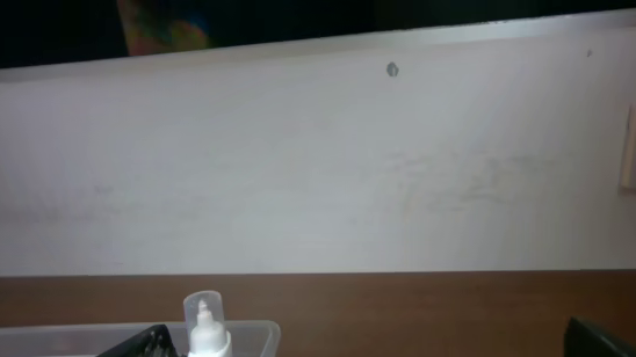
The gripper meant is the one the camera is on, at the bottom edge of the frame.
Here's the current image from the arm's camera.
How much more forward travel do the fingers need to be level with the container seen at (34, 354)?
201mm

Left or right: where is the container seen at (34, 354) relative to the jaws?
left

